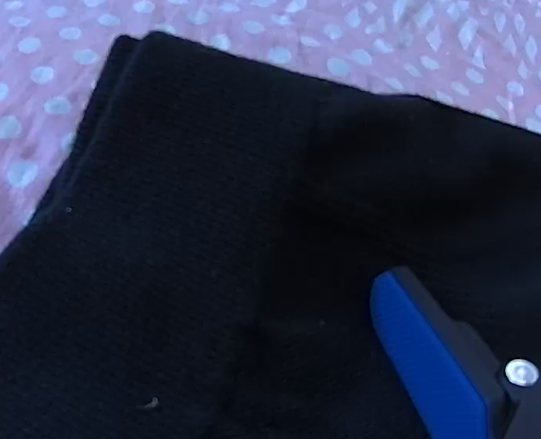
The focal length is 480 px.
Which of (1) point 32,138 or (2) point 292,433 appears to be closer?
(2) point 292,433

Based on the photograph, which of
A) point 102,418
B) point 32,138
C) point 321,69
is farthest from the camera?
point 321,69

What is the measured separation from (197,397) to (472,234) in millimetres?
87

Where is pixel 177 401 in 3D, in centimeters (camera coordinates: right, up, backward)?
(-1.6, -3.5, -8.6)

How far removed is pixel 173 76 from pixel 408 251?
75 mm

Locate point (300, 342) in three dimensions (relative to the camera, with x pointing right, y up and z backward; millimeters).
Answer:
(8, -28, -108)

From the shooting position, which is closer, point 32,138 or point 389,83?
point 32,138

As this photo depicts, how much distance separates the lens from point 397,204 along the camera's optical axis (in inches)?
4.76

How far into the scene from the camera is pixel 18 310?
3.27 inches

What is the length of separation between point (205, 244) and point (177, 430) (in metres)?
0.039

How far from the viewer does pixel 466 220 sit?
12.9cm

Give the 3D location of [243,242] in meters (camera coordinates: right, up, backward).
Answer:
(-0.006, -0.005, -0.103)

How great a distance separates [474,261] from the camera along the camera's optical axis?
12.8cm

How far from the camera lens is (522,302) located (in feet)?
0.404

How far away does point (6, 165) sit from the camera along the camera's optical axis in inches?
4.83

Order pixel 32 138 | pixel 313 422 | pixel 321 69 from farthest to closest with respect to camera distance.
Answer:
pixel 321 69
pixel 32 138
pixel 313 422

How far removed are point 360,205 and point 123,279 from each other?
0.192ft

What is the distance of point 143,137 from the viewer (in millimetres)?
107

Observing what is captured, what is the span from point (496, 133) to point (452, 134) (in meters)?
0.024

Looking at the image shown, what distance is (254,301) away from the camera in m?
0.099

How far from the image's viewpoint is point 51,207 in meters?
0.099

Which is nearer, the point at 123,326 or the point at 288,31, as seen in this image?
the point at 123,326

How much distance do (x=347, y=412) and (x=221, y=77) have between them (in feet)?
0.285
